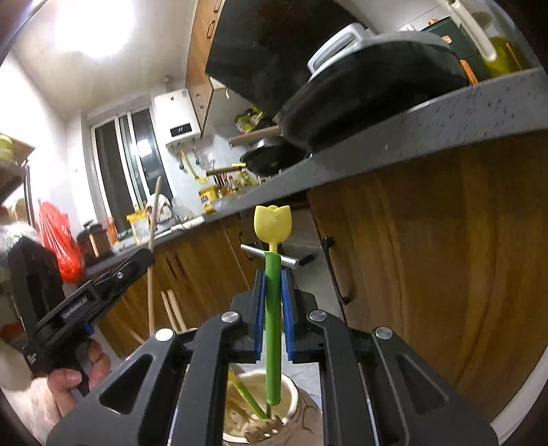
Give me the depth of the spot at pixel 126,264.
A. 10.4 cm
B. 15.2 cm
B
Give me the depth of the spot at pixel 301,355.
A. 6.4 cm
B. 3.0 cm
A
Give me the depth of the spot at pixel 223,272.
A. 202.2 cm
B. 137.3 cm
B
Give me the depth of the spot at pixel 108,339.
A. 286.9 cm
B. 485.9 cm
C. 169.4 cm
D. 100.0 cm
D
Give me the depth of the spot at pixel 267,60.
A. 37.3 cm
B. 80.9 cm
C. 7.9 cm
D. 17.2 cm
B
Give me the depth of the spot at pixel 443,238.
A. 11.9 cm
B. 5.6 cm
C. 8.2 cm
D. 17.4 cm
D
